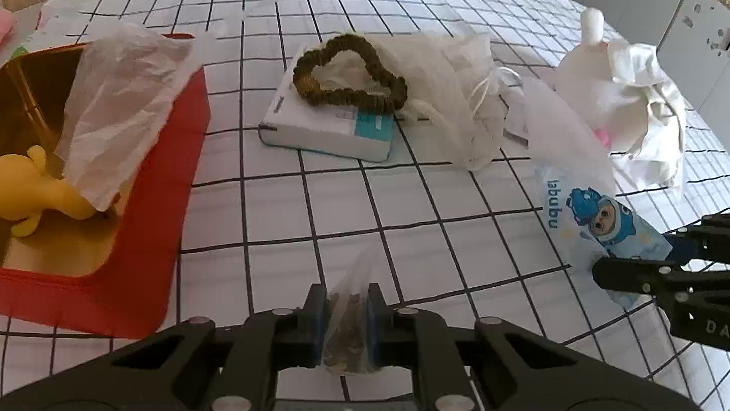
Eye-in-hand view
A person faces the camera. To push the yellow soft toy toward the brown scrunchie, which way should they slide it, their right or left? left
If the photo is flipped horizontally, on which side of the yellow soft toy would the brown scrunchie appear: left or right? left
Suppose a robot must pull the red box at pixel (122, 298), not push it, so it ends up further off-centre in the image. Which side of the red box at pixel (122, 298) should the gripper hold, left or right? left
